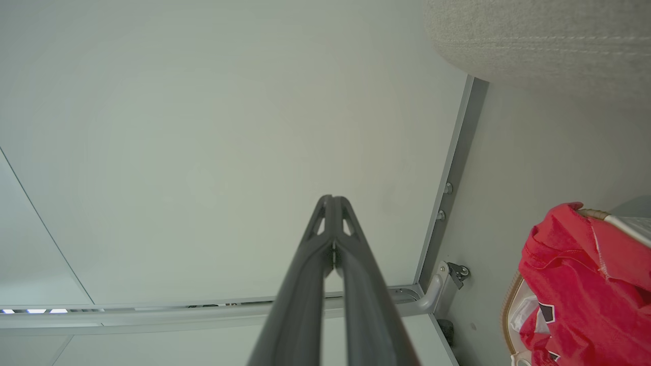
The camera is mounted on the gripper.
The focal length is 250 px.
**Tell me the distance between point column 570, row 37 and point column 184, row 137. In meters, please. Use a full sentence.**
The estimated distance from point column 184, row 137 to point column 570, row 37 is 0.679 meters.

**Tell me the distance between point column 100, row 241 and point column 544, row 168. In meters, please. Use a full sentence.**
The estimated distance from point column 544, row 168 to point column 100, row 241 is 1.142 meters.

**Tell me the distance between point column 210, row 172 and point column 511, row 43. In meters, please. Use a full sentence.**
The estimated distance from point column 511, row 43 to point column 210, row 172 is 0.654 meters.

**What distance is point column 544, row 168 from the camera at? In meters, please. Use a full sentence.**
In this image, the depth of point column 544, row 168 is roughly 0.495 meters.

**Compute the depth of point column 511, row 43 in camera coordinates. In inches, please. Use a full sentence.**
The depth of point column 511, row 43 is 7.7 inches.

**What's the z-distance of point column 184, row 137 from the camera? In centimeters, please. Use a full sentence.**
In this image, the depth of point column 184, row 137 is roughly 60.9 centimeters.

